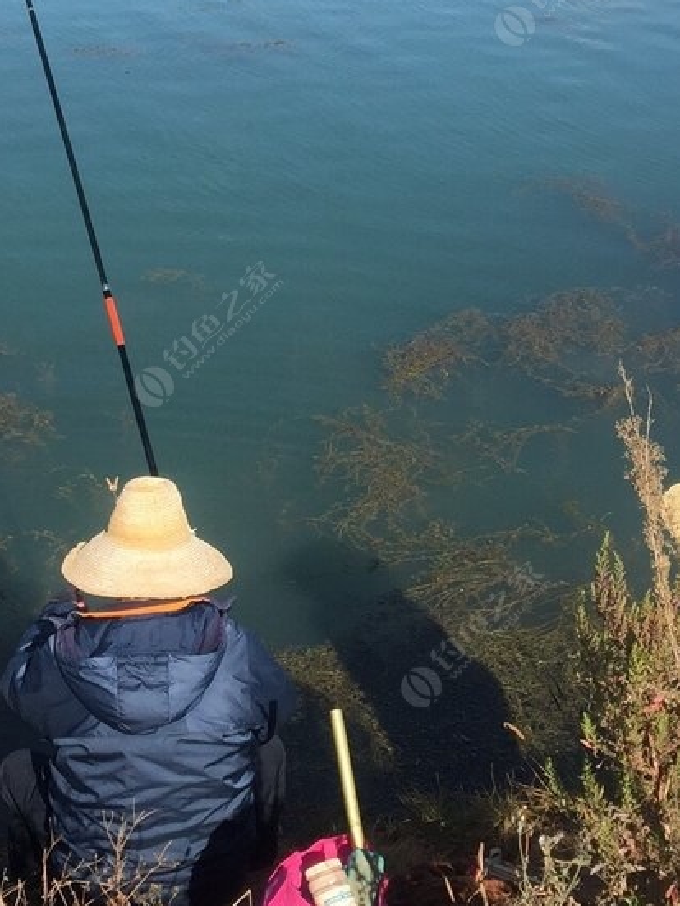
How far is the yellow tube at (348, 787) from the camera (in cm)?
315.2
